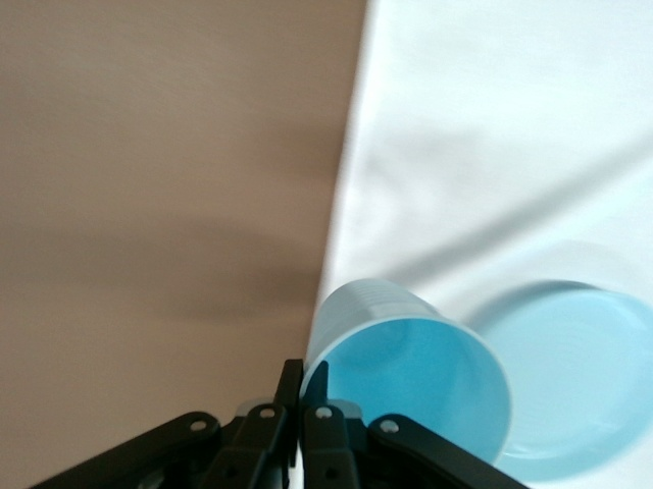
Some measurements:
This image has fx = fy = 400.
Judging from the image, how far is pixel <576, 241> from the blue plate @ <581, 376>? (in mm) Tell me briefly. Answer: roughly 119 millimetres
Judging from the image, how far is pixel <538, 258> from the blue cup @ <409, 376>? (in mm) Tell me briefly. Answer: roughly 159 millimetres
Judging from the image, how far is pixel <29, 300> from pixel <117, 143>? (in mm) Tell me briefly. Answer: roughly 128 millimetres
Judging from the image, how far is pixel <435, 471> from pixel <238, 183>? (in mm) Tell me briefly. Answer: roughly 208 millimetres
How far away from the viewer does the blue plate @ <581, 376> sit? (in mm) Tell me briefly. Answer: It's 327 millimetres away.
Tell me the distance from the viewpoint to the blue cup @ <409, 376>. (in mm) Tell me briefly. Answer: Close to 201 millimetres.
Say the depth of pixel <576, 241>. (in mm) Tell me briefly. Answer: That's 293 millimetres.
